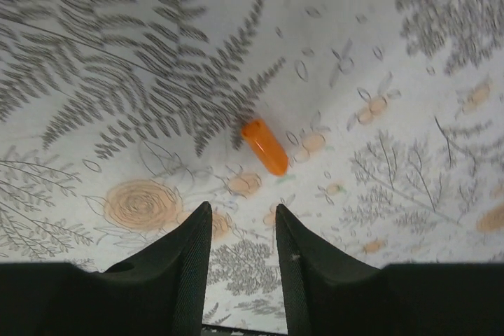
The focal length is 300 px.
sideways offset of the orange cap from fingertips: Right: 0.6 cm.
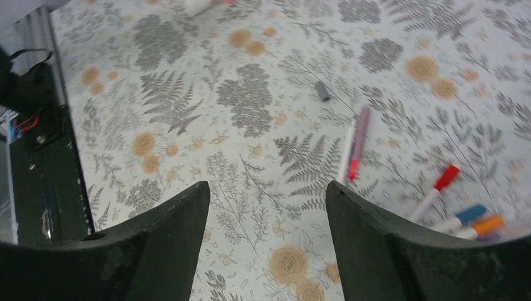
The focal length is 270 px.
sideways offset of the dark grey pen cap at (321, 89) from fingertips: Right: 7.7 cm.
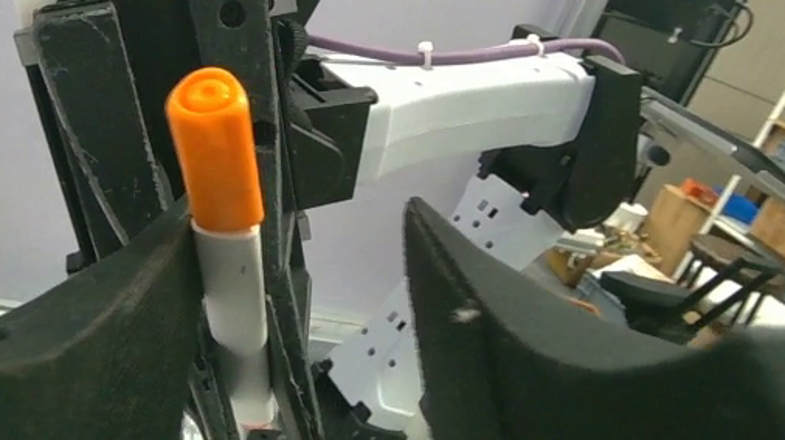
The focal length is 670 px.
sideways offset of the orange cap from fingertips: Left: 1.5 cm.
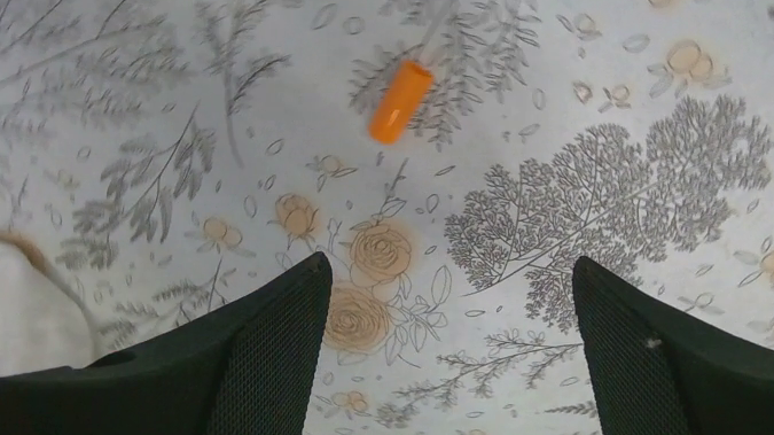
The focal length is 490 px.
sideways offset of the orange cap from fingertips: Left: 1.5 cm.
